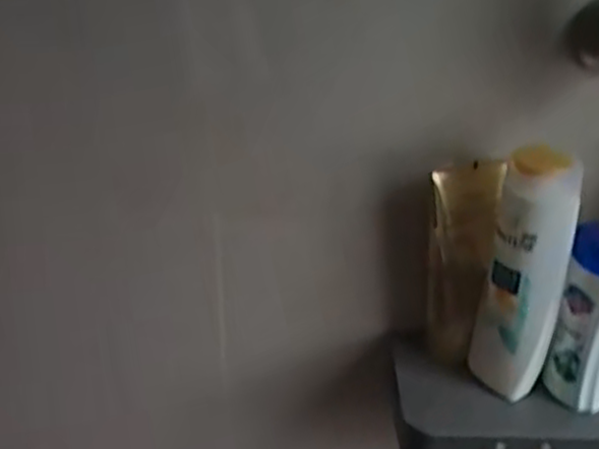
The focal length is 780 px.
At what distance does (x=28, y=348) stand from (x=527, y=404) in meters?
0.608

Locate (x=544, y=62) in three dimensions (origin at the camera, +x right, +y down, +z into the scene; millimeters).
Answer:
(204, -135, 652)

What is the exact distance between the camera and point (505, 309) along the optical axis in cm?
63.0

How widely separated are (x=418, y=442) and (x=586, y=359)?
0.152 meters

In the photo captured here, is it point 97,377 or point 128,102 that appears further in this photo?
point 97,377

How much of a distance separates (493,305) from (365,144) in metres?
0.291

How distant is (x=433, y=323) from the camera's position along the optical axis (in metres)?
0.717

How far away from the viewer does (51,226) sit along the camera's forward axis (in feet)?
2.557

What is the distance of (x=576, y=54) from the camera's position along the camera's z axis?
0.623 metres

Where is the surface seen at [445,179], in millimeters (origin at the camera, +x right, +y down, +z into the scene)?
(119, -37, 635)

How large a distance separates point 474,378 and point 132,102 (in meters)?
0.372

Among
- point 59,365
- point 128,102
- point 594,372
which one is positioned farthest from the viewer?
point 59,365

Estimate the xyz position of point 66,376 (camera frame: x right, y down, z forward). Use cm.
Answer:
(-30.1, 19.7, 100.9)

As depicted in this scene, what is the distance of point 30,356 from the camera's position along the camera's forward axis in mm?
975

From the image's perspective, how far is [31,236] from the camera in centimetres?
79.6

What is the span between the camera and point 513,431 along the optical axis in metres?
0.652

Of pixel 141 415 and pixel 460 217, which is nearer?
pixel 460 217

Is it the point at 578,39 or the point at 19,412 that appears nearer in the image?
the point at 578,39

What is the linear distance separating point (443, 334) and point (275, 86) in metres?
0.271

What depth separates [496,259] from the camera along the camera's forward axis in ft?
2.052

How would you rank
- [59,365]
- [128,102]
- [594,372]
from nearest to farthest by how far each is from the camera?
[128,102], [594,372], [59,365]

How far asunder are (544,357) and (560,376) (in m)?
0.031

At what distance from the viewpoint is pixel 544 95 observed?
67.5 centimetres
